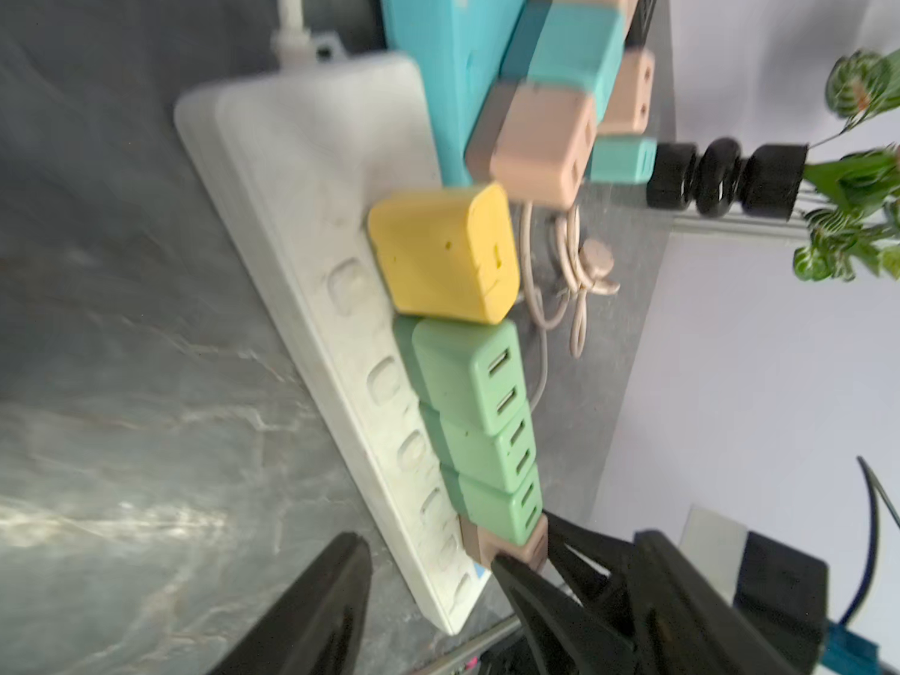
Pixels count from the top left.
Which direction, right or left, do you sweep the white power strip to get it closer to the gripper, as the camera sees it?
Right

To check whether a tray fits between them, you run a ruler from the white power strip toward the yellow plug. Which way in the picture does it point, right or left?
Right

